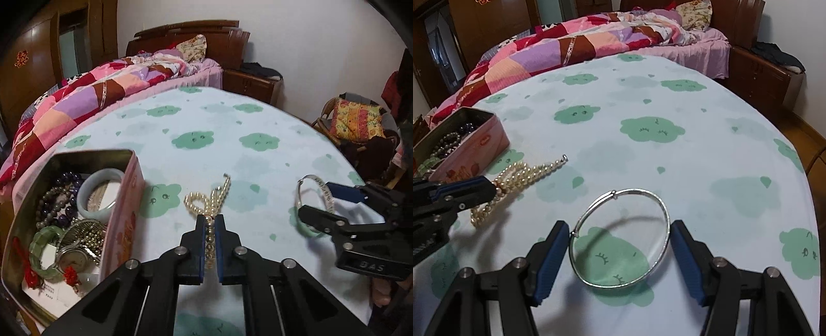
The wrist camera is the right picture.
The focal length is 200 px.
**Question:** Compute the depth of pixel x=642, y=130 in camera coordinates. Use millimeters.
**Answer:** ~213 millimeters

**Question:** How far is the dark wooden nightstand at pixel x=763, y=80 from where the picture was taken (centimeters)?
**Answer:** ~96.9 centimeters

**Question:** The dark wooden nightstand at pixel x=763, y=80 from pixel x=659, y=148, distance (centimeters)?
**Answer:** ~135.8 centimeters

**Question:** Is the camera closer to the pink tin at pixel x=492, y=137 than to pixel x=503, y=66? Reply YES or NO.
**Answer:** YES

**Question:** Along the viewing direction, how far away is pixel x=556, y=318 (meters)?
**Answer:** ~0.094 meters

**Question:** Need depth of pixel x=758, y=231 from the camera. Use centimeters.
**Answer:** ~11.4 centimeters

